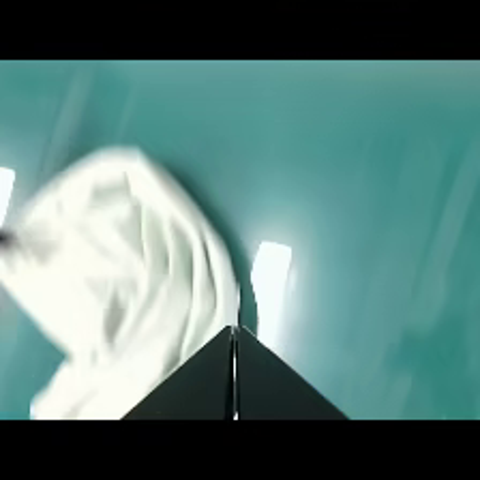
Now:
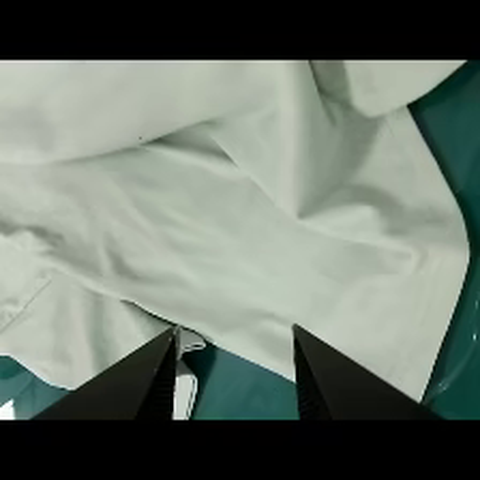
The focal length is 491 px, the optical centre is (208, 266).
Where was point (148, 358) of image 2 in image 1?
on the gripper
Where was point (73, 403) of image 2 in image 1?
on the gripper
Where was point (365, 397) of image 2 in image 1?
on the gripper
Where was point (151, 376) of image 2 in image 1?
on the gripper
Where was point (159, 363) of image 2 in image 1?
on the gripper
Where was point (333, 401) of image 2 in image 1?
on the gripper
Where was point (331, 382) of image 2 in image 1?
on the gripper
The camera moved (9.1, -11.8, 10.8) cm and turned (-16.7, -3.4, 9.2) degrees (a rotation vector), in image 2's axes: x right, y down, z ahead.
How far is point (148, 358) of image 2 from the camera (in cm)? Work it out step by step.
Match in image 1: it moves with the camera, so can't triangulate
Depth by eye ≈ 13.8 cm
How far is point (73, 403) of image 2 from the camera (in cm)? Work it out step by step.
Match in image 1: it moves with the camera, so can't triangulate
Depth by eye ≈ 11.1 cm
